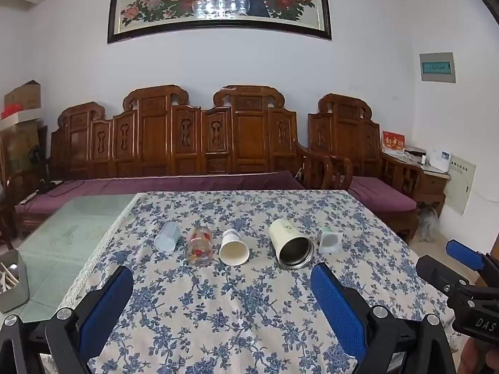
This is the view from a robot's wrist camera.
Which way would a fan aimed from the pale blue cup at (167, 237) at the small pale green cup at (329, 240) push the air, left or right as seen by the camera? right
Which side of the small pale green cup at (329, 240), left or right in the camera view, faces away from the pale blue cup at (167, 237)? right
